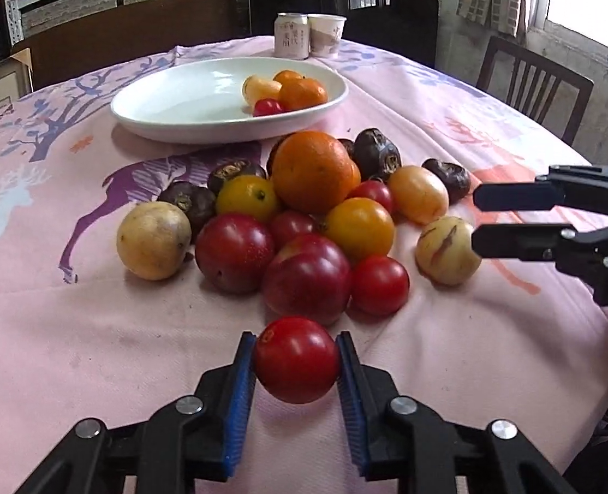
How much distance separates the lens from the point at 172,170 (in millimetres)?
253

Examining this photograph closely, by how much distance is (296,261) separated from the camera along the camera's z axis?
0.459 feet

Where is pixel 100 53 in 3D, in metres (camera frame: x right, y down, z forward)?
(-0.743, -0.727, 0.919)

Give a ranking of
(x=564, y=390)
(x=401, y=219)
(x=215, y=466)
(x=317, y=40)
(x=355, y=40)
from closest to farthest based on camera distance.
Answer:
(x=215, y=466) → (x=564, y=390) → (x=401, y=219) → (x=317, y=40) → (x=355, y=40)

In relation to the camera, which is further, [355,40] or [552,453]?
[355,40]

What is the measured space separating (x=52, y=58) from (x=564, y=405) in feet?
4.856

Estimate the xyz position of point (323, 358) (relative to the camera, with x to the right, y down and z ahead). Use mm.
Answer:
(6, 35, 101)

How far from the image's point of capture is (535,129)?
0.379 m

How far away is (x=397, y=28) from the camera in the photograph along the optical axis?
129.1 cm

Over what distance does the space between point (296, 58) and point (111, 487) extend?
638mm

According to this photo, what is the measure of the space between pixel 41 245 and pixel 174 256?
12.3 centimetres

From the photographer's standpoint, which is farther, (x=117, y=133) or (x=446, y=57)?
(x=446, y=57)

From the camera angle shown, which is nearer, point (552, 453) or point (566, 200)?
point (552, 453)

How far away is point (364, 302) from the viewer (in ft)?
0.494

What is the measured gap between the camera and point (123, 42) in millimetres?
944

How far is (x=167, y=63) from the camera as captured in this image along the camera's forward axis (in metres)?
0.530

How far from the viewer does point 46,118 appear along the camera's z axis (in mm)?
373

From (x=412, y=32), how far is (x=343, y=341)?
170.6 centimetres

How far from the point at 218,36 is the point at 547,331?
4.508 ft

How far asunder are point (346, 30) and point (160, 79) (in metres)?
1.169

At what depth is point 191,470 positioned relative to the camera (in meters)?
0.059

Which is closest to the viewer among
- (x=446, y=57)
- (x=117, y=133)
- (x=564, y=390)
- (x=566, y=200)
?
(x=564, y=390)

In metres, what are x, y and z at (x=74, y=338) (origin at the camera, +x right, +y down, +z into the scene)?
(-0.117, 0.046, 0.138)
